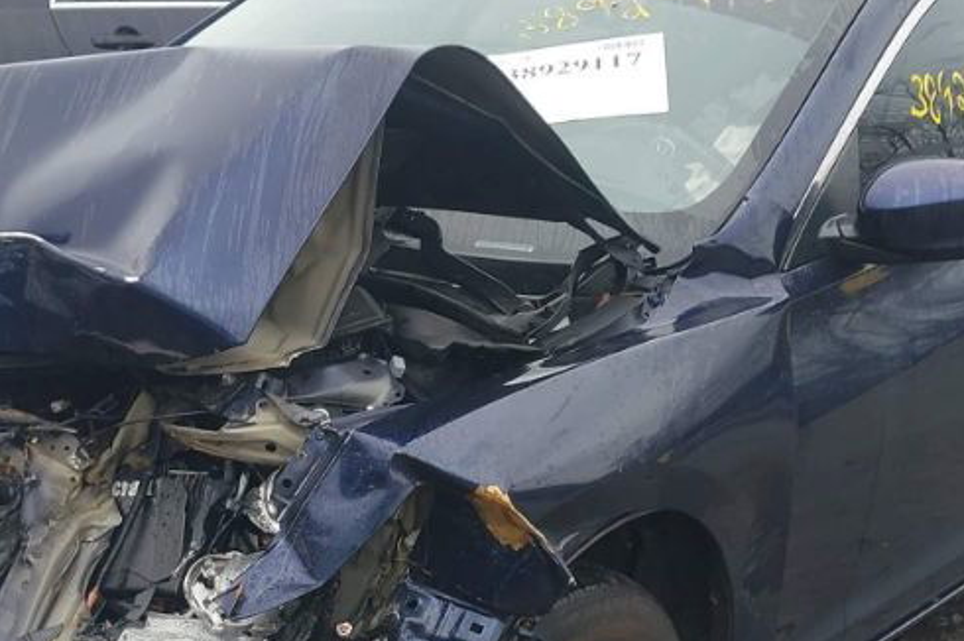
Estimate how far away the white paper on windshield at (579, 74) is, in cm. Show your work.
Edges: (494, 63), (666, 46)
True span ≈ 33.8 cm
Apparent span = √((666 - 494)² + (63 - 46)²) = 173 px
Focal length ≈ 1600 px
Depth = focal length · true span / apparent span = 1600 · 33.8 / 173 = 312.6 cm
